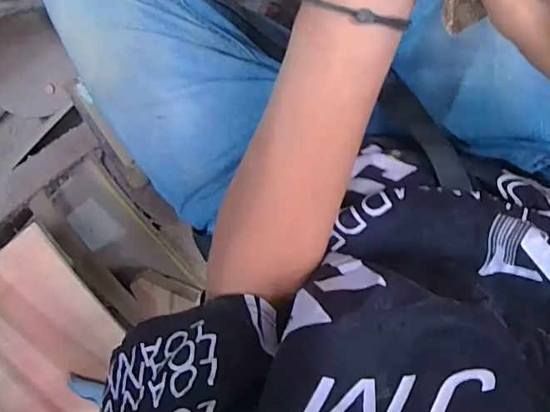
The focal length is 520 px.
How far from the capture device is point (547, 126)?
383 mm

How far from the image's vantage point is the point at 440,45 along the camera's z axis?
374 mm

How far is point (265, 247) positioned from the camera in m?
0.285

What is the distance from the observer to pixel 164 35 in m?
0.429

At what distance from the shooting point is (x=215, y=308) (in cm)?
29.0

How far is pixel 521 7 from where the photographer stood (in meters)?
0.168
